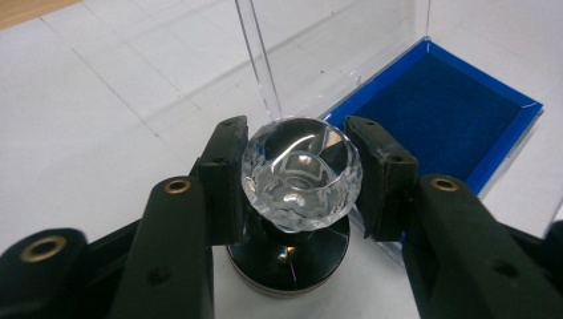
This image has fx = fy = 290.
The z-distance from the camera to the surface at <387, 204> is 0.08 m.
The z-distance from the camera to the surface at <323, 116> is 0.16 m.
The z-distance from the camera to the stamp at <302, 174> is 0.08 m.
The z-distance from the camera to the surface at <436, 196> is 0.07 m.
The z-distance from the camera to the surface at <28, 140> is 0.16 m.
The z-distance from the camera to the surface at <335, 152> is 0.09 m.
